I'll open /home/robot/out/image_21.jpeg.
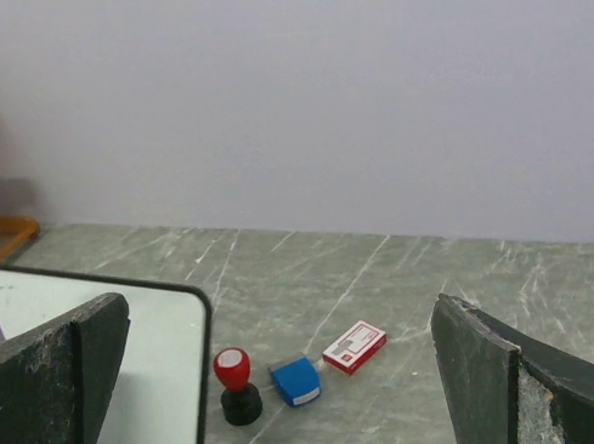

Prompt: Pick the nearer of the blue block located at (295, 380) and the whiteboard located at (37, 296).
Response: the whiteboard

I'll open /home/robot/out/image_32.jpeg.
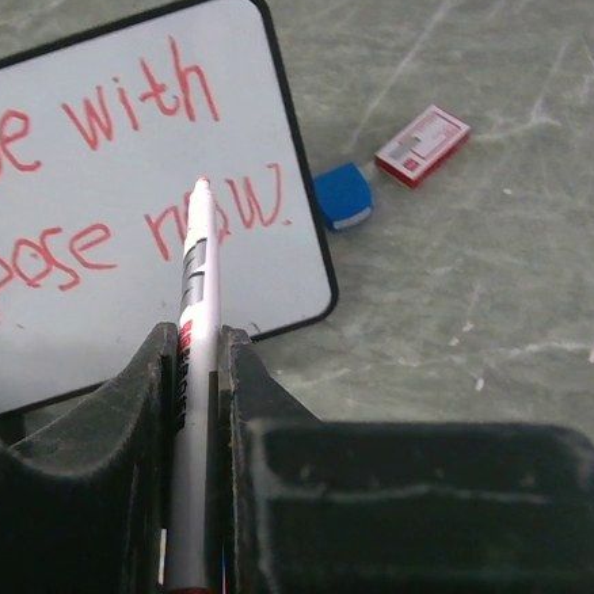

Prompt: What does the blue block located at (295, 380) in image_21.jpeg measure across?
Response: 1.8 inches

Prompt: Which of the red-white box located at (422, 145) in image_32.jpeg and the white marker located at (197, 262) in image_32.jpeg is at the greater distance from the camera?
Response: the red-white box

